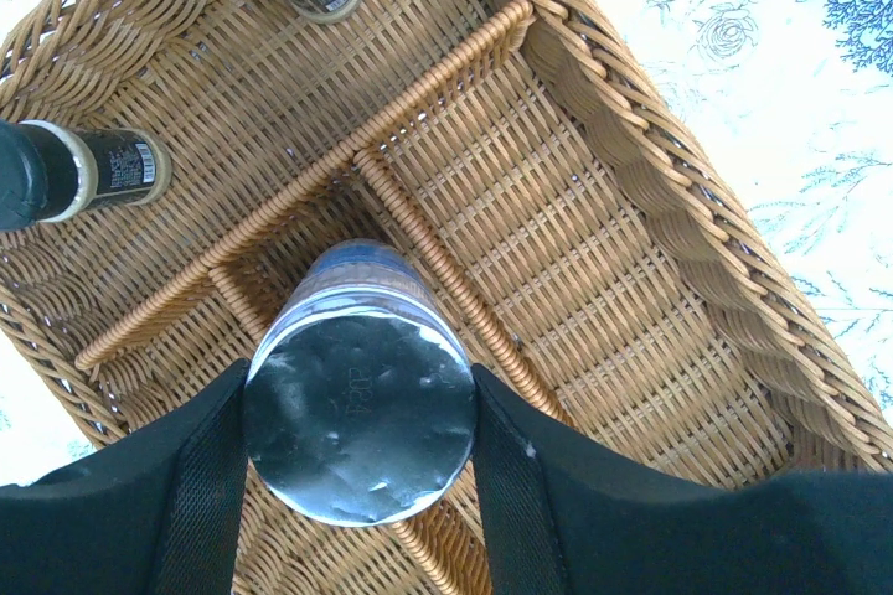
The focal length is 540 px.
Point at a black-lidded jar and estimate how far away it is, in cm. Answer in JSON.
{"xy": [27, 172], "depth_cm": 18.7}
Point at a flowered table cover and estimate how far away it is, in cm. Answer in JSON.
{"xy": [773, 71], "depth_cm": 24.7}
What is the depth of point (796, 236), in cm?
25.8
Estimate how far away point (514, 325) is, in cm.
27.7
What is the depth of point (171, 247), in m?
0.297
